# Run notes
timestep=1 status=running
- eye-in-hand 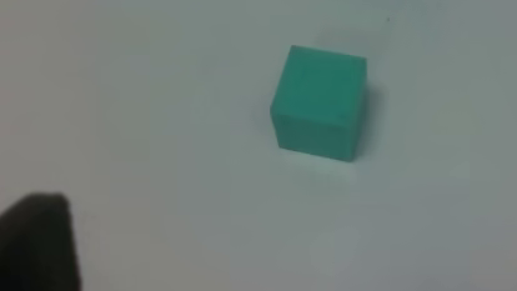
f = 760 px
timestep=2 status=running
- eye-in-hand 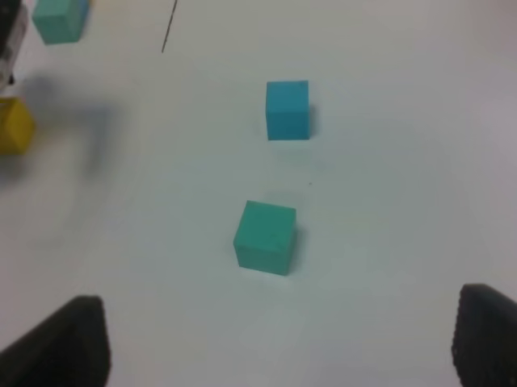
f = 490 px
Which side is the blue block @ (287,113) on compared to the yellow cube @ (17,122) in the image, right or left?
right

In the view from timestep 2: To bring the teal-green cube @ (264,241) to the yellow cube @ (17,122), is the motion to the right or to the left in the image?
left

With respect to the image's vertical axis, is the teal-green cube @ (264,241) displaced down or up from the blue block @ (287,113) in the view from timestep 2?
down

